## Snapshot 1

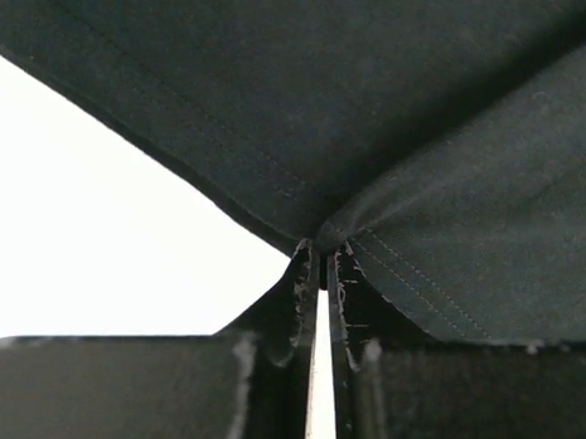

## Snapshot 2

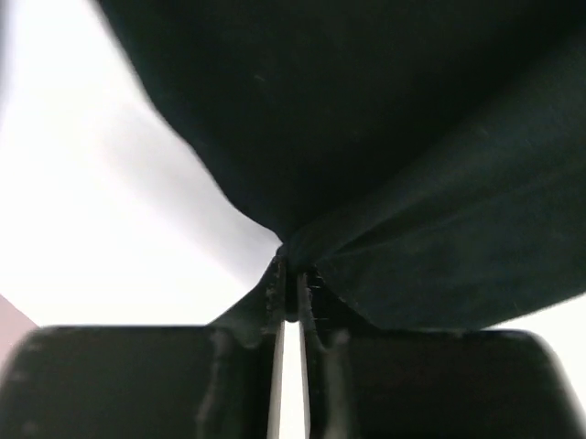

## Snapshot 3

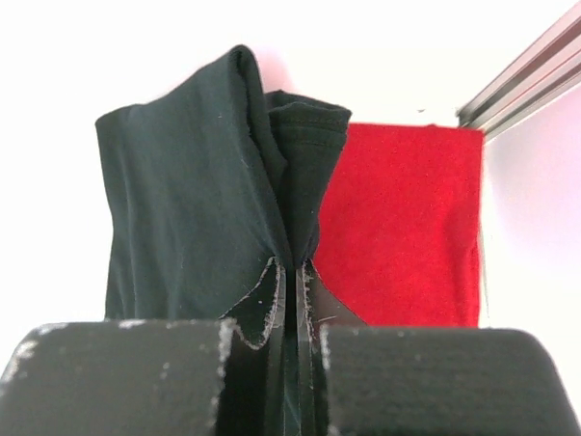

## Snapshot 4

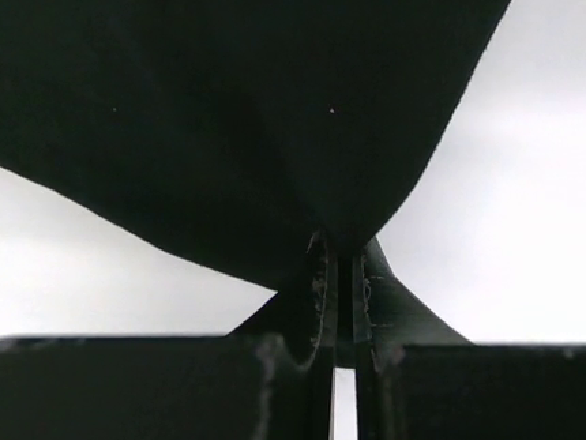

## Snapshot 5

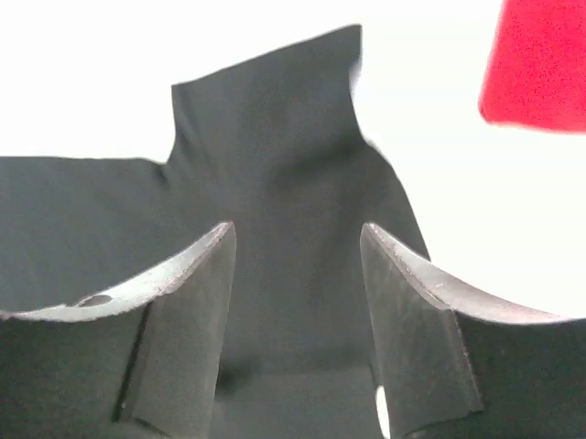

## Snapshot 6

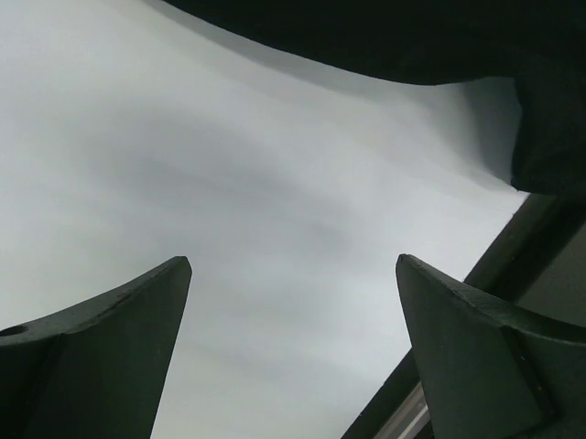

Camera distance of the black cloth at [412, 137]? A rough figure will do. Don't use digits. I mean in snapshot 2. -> Fourteen centimetres.
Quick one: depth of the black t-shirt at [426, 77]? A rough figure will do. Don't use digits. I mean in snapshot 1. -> Twelve centimetres.
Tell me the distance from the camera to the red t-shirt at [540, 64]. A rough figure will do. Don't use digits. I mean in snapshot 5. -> Twenty-six centimetres.
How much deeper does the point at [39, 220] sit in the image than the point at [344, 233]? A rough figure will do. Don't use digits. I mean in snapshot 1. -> Three centimetres.
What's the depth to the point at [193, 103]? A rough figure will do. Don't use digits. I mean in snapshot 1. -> Thirteen centimetres.
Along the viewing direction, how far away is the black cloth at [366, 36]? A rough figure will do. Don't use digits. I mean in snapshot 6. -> Sixteen centimetres.
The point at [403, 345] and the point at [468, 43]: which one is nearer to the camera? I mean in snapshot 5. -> The point at [403, 345].
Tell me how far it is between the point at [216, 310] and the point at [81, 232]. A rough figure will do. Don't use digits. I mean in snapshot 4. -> Seven centimetres.
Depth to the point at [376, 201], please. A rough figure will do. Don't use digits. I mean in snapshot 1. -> Fourteen centimetres.
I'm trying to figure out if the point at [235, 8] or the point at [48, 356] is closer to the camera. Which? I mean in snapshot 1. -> The point at [48, 356].
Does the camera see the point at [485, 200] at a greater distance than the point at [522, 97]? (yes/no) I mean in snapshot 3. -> Yes.
